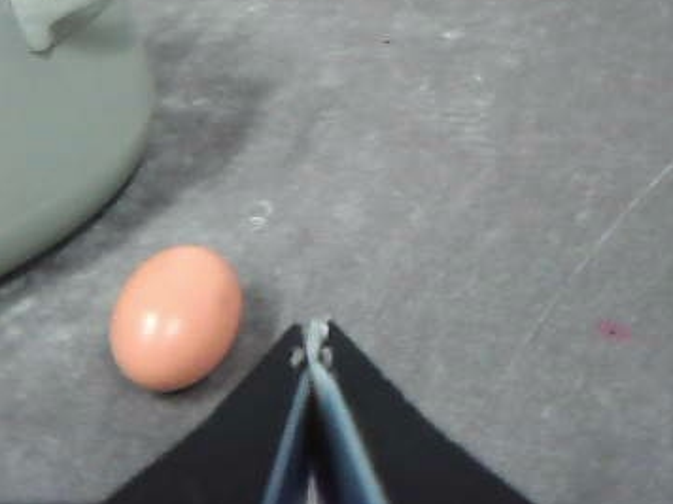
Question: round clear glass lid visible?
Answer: no

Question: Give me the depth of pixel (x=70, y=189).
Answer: roughly 0.348 m

